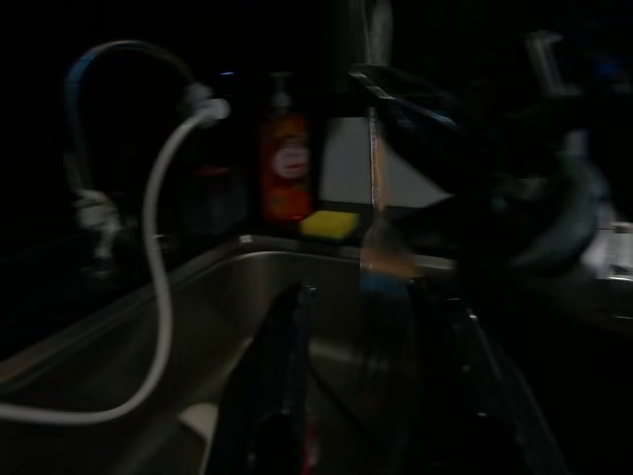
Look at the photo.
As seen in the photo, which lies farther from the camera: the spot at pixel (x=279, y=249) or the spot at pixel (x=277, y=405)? The more distant is the spot at pixel (x=279, y=249).
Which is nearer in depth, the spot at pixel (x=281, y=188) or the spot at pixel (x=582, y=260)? The closer one is the spot at pixel (x=582, y=260).
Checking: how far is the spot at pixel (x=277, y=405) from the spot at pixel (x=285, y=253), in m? That's roughly 0.649 metres.
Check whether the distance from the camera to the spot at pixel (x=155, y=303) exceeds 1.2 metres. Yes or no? No
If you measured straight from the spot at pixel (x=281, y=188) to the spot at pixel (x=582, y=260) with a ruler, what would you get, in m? My estimate is 0.608 metres.
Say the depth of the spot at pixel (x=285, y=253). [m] 0.713 metres.
